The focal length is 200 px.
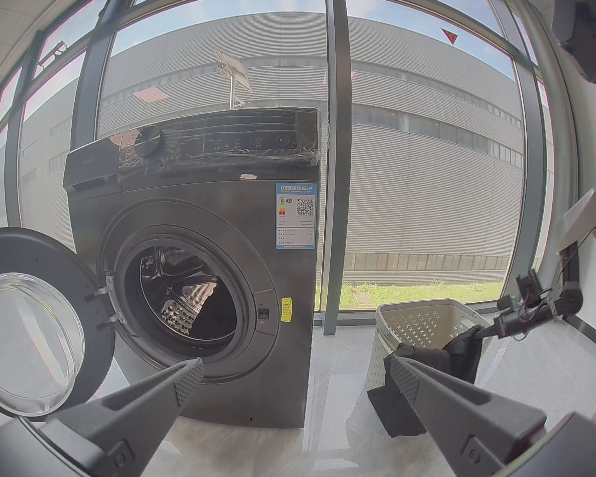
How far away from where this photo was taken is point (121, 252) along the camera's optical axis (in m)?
0.348

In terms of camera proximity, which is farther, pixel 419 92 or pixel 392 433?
pixel 419 92

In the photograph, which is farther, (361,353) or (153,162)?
(361,353)

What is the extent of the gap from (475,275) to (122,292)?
1790 millimetres

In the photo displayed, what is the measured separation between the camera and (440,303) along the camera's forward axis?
0.652 m

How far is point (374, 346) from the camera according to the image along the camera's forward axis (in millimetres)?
594

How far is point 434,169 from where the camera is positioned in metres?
0.911

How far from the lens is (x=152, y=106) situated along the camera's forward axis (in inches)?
32.76

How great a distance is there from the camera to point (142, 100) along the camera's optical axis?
82.0 cm

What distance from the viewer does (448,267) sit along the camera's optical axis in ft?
3.496

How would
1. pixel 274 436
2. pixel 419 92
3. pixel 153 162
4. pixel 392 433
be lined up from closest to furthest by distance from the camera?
pixel 153 162 < pixel 392 433 < pixel 274 436 < pixel 419 92

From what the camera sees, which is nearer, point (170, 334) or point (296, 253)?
point (296, 253)

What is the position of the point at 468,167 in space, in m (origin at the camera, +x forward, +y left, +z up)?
(0.910, -0.954, 0.422)

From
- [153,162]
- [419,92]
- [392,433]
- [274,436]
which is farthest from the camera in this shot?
[419,92]

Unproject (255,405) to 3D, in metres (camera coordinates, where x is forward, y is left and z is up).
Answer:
(0.436, 0.116, -0.458)

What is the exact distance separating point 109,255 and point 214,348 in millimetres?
342

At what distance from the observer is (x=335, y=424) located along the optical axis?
49.6 cm

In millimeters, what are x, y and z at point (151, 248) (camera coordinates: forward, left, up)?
(369, 313, -16)

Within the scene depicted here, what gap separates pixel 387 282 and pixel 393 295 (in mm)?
106

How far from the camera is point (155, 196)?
0.320m

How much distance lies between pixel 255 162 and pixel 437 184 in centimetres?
102.9

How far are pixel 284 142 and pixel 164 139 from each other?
0.698 ft

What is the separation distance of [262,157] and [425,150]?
3.162 feet
